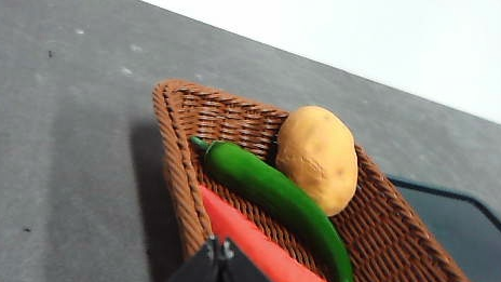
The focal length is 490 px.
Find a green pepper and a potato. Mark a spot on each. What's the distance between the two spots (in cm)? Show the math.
Green pepper: pixel (229, 164), depth ~ 35.7 cm
Potato: pixel (315, 155), depth ~ 36.4 cm
Offset across the image ~ 6.5 cm
Depth offset = 36.4 - 35.7 = 0.7 cm
Total distance = sqrt(offset across the image**2 + depth offset**2) = sqrt(6.5**2 + 0.7**2) = 6.5 cm
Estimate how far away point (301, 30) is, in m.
0.822
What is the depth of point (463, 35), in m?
0.892
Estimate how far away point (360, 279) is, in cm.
35.3
